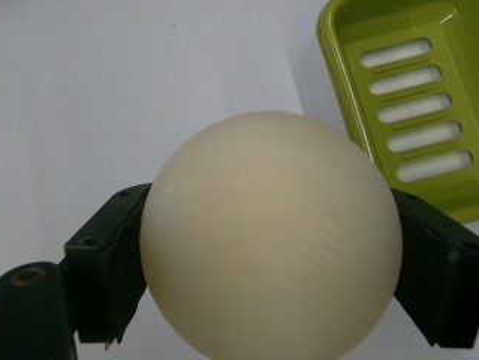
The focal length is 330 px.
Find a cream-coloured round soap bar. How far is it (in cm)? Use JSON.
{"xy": [271, 237], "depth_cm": 7.0}
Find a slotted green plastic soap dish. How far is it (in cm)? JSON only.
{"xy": [439, 86], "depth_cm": 18.5}
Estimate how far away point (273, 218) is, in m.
0.070
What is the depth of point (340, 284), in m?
0.071
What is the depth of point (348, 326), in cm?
7.2
